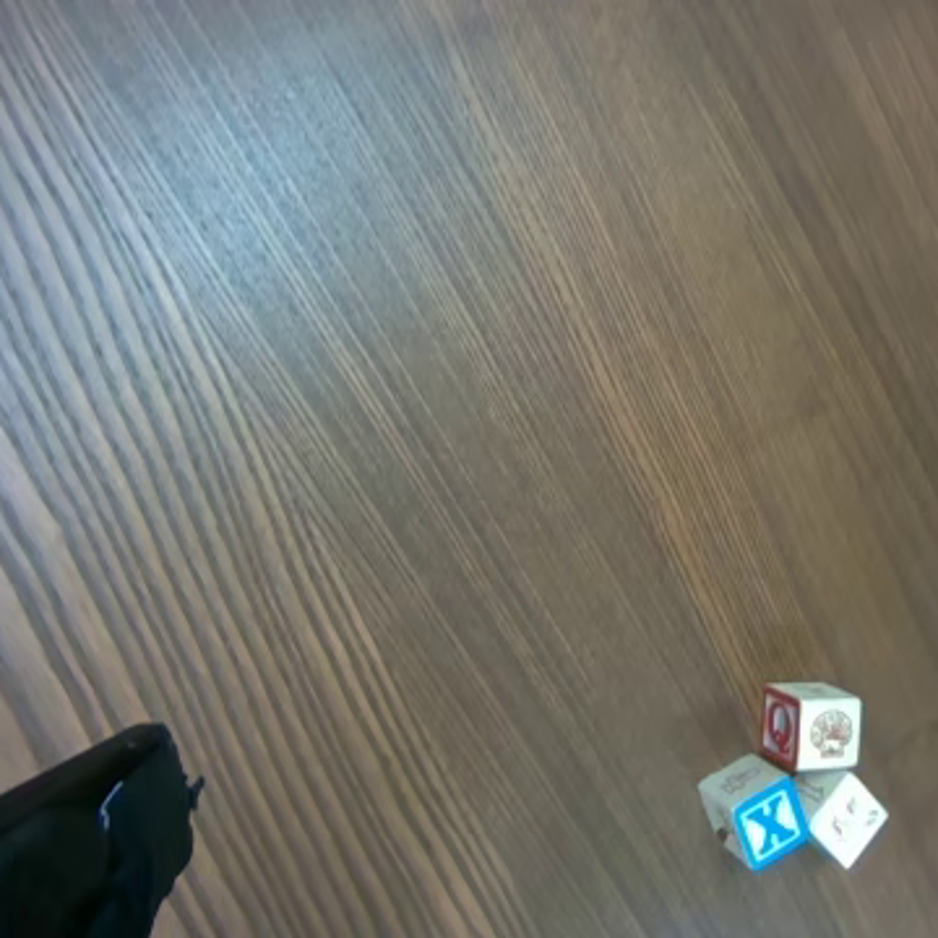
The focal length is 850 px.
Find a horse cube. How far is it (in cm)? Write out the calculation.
Location: (814, 715)
Edge pixels: (762, 726), (858, 726)
Span in the image = 858 - 762 = 96 px
Actual span ≈ 4.0 cm
Depth = focal length · actual span / span in the image = 850 · 4.0 / 96 = 35.4 cm
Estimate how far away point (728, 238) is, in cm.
37.3
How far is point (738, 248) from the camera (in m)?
0.374
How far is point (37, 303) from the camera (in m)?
0.282
